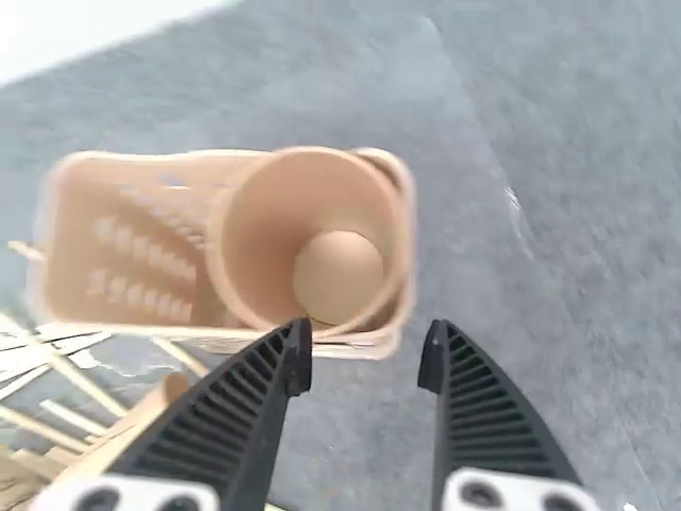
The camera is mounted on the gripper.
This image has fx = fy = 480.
the spot at pixel (x=579, y=471) depth: 29.9 cm
depth reading for the spot at pixel (x=294, y=79): 39.6 cm
the spot at pixel (x=664, y=320) depth value: 31.8 cm
